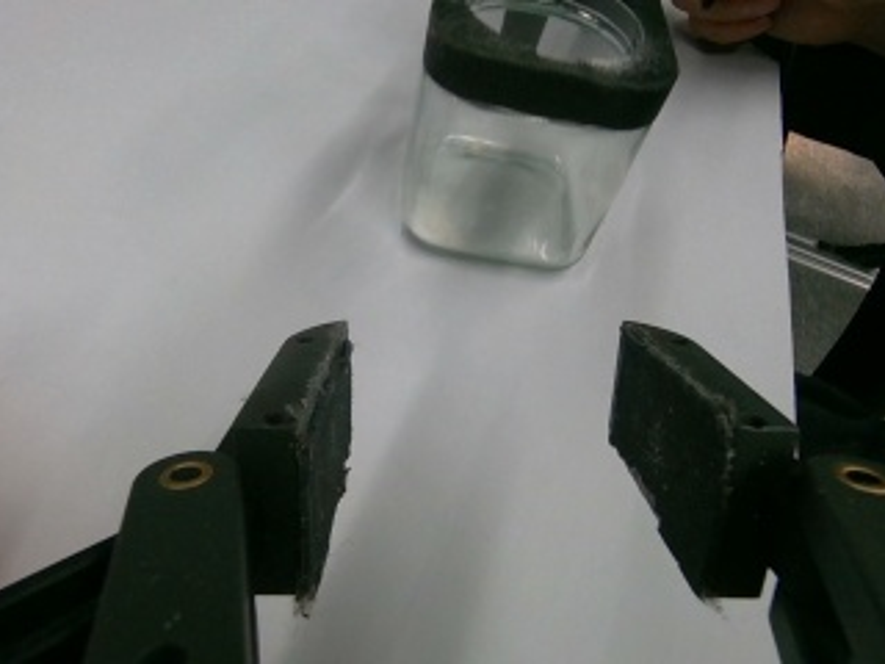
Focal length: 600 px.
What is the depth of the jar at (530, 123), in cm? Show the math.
Physical span ≈ 6.8 cm
Opposite edges: (420, 105), (641, 142)
Span in the image = √((641 - 420)² + (142 - 105)²) = 224 px
Distance from the camera = focal length × physical span / span in the image = 600 × 6.8 / 224 = 18.2 cm
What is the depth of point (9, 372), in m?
0.17
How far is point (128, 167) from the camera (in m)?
0.23
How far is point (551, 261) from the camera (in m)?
0.22
